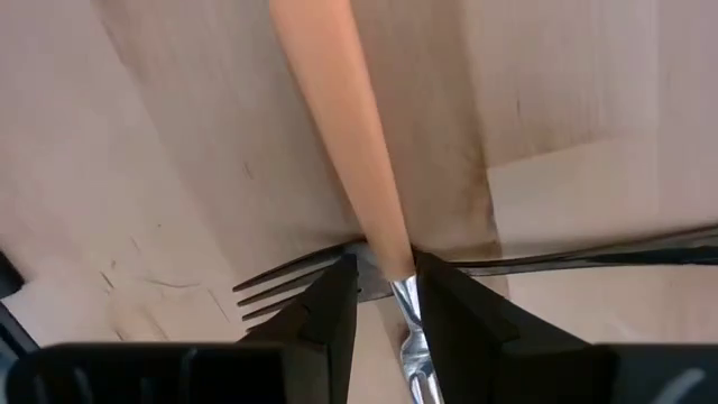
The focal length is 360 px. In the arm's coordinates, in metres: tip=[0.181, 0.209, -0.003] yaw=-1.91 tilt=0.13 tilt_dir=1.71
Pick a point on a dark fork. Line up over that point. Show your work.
Dark fork: pixel (689, 247)
Going straight down, the gripper lands at: (391, 265)
Offset right in the picture ≈ 0.082 m
Offset up in the picture ≈ 0.010 m
Picture right, in the arm's axes = (cos(yaw), sin(yaw)) = (cos(-1.91), sin(-1.91)) = (-0.333, -0.943)
Picture up, in the arm's axes = (-sin(yaw), cos(yaw)) = (0.943, -0.333)
Move = offset right * picture right + offset up * picture up = 0.082 * (-0.333, -0.943) + 0.010 * (0.943, -0.333) = (-0.018, -0.081) m
New position = tip + move = (0.181, 0.209) + (-0.018, -0.081) = (0.163, 0.128) m
Length of the move = sqrt((-0.018)^2 + (-0.081)^2) = 0.083 m
Already lined up (within 0.02 m)? 0.083 >= 0.02, so no
